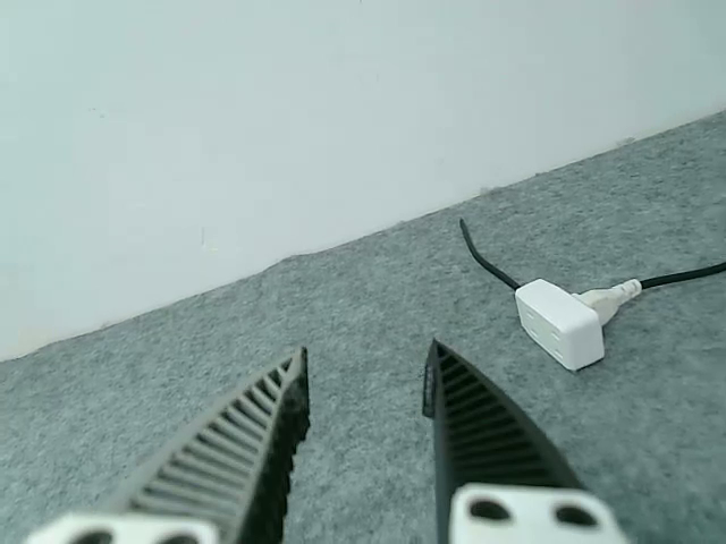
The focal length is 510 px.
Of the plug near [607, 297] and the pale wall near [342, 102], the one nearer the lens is the plug.
